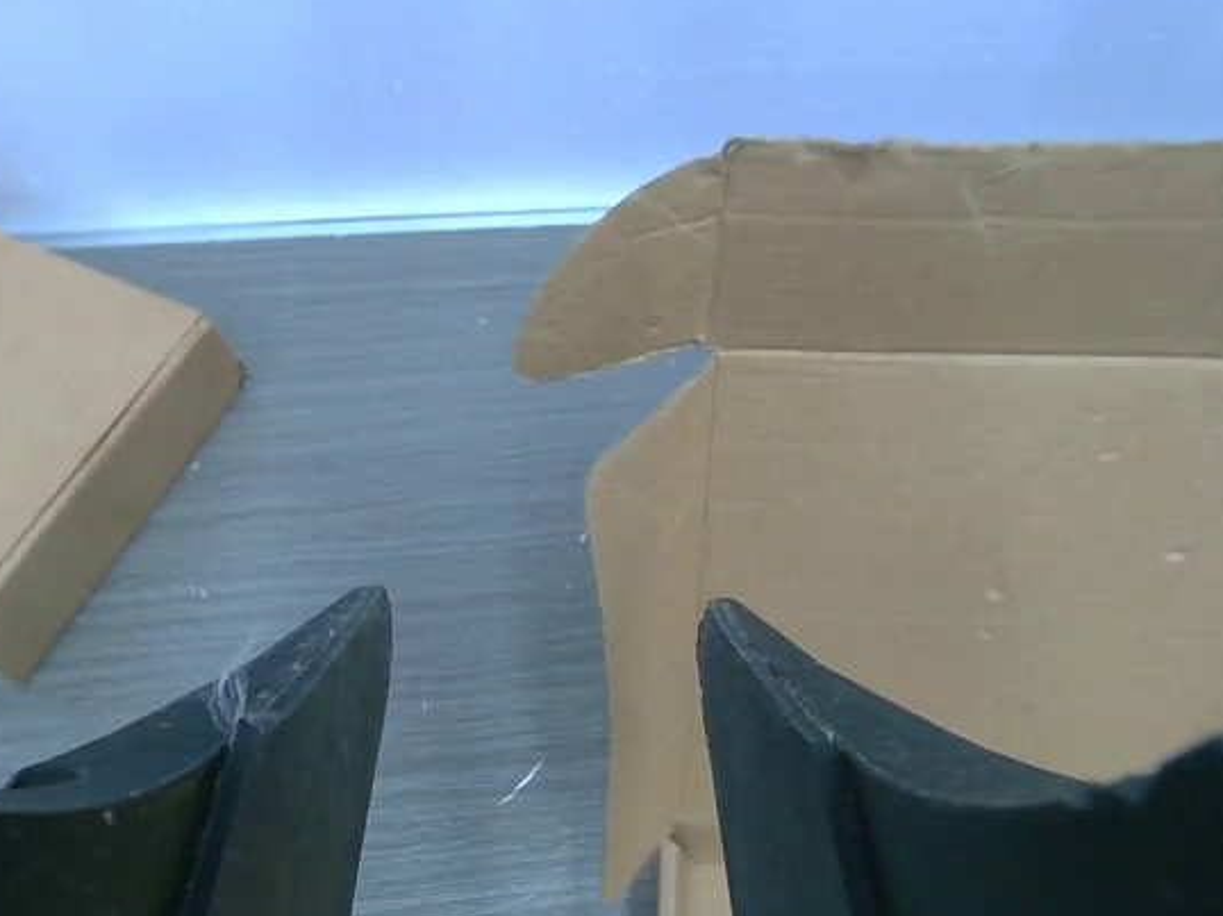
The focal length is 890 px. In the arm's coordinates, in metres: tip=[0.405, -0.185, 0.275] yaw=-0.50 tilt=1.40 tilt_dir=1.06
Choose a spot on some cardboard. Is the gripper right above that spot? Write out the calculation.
Cardboard: pixel (19, 401)
Spot straight below the gripper: (508, 844)
Offset right in the image ≈ -0.227 m
Offset up in the image ≈ 0.178 m
Image right, in the arm's axes = (cos(yaw), sin(yaw)) = (cos(-0.50), sin(-0.50)) = (0.878, -0.479)
Image up, in the arm's axes = (-sin(yaw), cos(yaw)) = (0.479, 0.878)
Move = offset right * image right + offset up * image up = -0.227 * (0.878, -0.479) + 0.178 * (0.479, 0.878) = (-0.114, 0.265) m
Target = tip + move = (0.405, -0.185) + (-0.114, 0.265) = (0.291, 0.080) m
Distance to move = sqrt((-0.114)^2 + 0.265^2) = 0.288 m
Lined up (within 0.02 m)? 0.288 >= 0.02, so no
